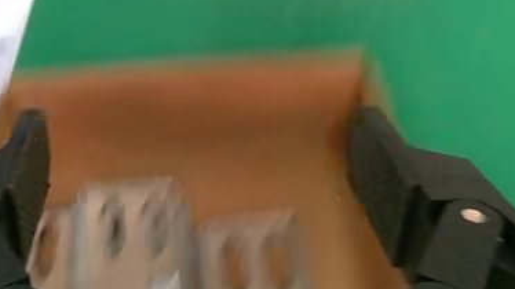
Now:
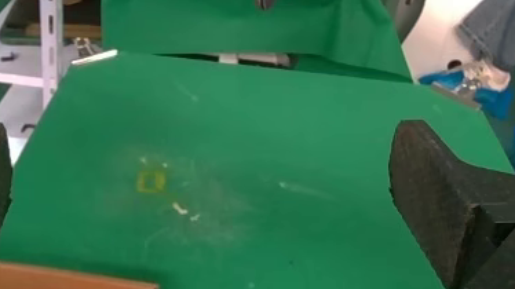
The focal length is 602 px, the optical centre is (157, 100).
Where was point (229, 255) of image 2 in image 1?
[423, 0]
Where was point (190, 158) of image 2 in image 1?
out of view
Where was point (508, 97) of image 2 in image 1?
out of view
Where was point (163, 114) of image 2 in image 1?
out of view
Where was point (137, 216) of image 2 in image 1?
out of view
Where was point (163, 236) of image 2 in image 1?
out of view
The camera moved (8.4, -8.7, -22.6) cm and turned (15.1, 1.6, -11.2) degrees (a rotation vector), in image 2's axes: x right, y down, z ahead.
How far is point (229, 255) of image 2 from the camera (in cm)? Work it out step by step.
Match in image 1: (423, 0)
Lens distortion: small
With the camera's turn undone = (423, 0) rotated by (-15.1, -1.6, 11.2) degrees = (402, 210)
Parallax in x = 402 - 229 = 173 px
Pixels from centre = 402 - 157 = 245 px
Depth = (focal length × move right - pixels from centre × move ahead) / parallax = (602 × 8.4 - 245 × (-22.6)) / 173 = (5056.8 - (-5537)) / 173 = 10593.8 / 173 = 61.2 cm
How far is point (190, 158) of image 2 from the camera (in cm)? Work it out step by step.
Match in image 1: out of view, so can't triangulate
Estimated depth ≈ 73.0 cm
